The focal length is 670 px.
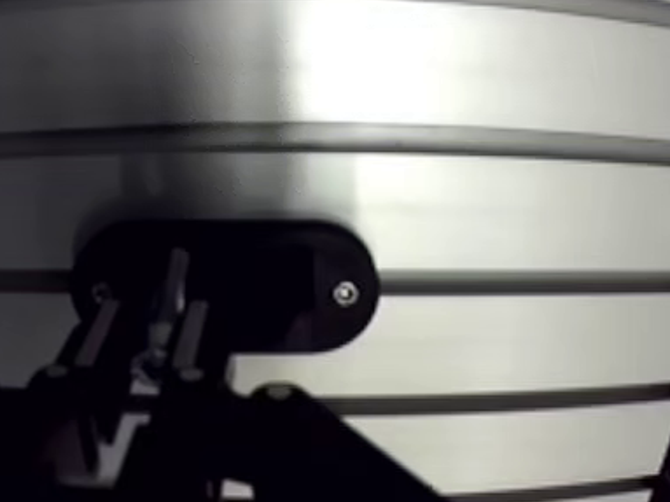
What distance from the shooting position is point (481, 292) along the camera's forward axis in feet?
0.779

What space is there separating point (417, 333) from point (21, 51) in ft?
0.550

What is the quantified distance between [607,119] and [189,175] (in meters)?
0.144

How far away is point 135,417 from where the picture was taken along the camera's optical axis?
0.800ft

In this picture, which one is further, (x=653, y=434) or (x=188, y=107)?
(x=653, y=434)

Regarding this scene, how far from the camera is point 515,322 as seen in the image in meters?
0.240

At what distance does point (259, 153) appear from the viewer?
0.213 metres

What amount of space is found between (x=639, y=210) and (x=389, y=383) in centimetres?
11.3

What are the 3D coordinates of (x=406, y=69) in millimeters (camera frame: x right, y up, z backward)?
(23, 58, -207)

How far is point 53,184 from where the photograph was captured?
0.212 meters

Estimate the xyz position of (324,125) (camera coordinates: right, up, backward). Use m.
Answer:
(-0.003, 0.041, -0.217)

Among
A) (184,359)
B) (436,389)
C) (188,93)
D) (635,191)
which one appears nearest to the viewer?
(184,359)

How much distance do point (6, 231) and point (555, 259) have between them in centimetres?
19.5

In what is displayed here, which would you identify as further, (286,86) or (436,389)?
(436,389)

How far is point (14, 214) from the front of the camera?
8.42 inches

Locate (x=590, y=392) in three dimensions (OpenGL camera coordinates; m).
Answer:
(0.107, -0.058, -0.260)

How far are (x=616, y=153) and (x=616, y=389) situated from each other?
100mm

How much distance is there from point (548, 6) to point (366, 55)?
67mm

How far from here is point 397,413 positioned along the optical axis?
0.251m

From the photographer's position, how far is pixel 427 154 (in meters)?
0.218

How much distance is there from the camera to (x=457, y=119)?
21.3cm

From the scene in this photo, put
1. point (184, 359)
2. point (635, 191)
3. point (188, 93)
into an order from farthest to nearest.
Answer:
point (635, 191) → point (188, 93) → point (184, 359)

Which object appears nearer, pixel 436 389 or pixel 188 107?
pixel 188 107
